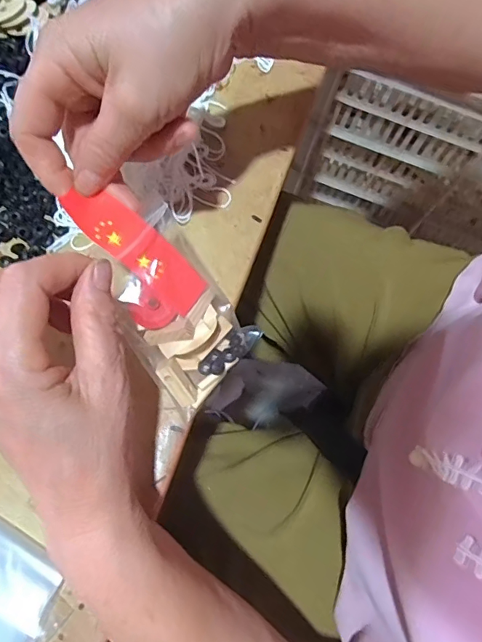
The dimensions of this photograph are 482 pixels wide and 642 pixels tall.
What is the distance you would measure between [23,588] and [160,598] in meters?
0.093

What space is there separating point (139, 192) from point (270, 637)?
298 millimetres

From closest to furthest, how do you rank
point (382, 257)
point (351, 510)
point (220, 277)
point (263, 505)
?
1. point (220, 277)
2. point (351, 510)
3. point (263, 505)
4. point (382, 257)

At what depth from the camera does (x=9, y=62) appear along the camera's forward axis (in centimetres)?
33.5

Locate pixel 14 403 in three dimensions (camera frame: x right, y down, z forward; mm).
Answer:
(-94, 34, 184)

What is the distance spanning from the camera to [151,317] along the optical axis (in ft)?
0.860

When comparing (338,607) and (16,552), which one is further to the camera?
(338,607)

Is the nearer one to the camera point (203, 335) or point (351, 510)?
point (203, 335)

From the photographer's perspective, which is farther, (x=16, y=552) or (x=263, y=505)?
(x=263, y=505)

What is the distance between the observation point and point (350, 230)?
463 millimetres

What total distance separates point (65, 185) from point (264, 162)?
0.156 meters

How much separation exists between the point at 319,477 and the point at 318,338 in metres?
0.142

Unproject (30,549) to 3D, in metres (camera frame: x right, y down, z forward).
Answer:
(-0.123, 0.134, 0.255)

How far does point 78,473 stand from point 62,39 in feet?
0.622

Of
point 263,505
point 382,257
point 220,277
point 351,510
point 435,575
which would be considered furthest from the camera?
point 382,257

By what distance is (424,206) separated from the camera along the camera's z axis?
68.4 centimetres

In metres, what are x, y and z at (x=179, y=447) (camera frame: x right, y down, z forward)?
(-0.039, 0.080, 0.282)

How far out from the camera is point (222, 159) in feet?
1.129

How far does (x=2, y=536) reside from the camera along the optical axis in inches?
10.12

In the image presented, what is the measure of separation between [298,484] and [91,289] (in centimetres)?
29.6

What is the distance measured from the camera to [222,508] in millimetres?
387

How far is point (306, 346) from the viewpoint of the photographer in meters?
0.498

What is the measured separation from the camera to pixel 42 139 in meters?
0.229
